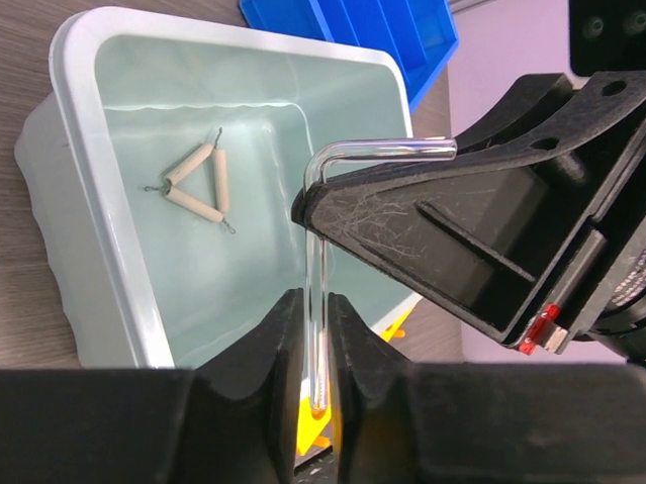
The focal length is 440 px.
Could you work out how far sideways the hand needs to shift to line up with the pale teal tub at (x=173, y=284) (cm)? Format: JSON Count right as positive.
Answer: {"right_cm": -11.6}
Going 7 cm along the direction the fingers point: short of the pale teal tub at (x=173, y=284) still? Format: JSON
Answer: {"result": true}
